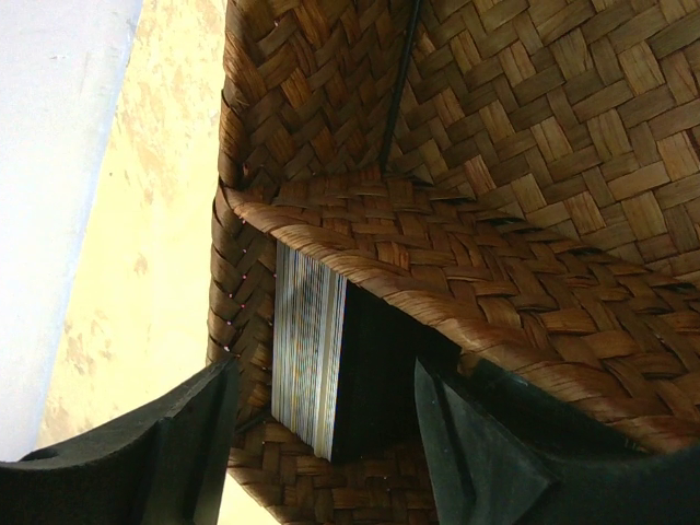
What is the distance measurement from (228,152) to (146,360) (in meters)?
0.295

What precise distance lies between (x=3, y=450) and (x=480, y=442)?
784mm

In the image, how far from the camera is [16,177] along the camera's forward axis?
0.296 metres

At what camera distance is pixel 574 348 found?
3.46 inches

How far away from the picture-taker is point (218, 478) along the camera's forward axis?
0.369ft

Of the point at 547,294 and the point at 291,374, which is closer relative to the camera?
the point at 547,294

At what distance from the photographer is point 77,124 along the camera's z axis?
0.292 metres

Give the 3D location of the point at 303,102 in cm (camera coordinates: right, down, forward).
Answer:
(-1.3, -4.5, 13.3)

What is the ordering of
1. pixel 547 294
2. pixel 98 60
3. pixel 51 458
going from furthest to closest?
pixel 98 60
pixel 547 294
pixel 51 458

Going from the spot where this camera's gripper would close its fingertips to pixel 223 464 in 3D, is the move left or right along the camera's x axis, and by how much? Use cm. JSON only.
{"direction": "left", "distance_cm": 2.4}

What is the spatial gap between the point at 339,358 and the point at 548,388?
73 mm

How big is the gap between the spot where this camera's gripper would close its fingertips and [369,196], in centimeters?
6.0

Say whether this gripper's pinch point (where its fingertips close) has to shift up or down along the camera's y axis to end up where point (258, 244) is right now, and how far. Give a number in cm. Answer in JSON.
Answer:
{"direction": "up", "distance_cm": 4.3}

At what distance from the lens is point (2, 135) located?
0.267m

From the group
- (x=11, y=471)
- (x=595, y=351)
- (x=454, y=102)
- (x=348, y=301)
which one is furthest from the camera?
(x=454, y=102)

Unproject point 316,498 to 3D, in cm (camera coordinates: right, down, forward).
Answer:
(-1.1, 7.5, 15.0)

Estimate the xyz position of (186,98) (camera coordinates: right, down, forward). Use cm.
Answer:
(-8.7, -8.7, 24.9)

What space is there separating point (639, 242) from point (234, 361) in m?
0.121

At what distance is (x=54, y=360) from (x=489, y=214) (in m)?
0.539

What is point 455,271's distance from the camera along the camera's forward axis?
0.109m

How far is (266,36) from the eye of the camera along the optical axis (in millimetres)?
113

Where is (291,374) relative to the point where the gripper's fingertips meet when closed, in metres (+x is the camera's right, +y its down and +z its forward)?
(-0.012, 0.000, 0.014)

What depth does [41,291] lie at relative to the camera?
0.405 m

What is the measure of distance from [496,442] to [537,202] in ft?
0.296

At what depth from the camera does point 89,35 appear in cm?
25.3

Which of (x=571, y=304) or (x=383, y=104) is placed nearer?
(x=571, y=304)

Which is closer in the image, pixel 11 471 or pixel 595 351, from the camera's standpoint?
pixel 11 471
